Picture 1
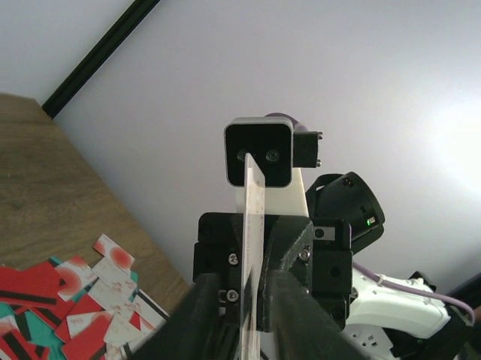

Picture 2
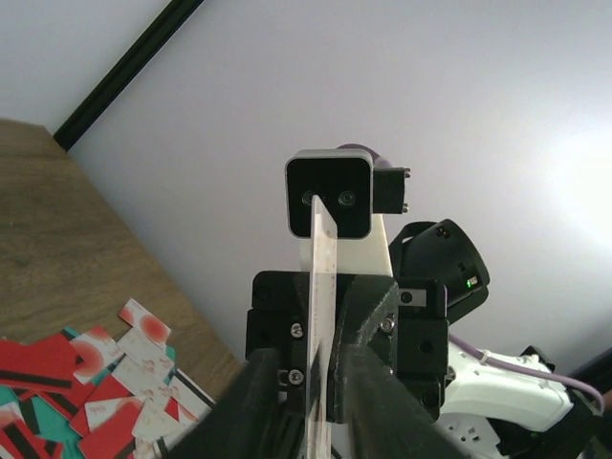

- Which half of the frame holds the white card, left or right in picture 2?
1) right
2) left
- 2
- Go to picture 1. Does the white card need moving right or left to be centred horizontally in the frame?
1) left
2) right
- 2
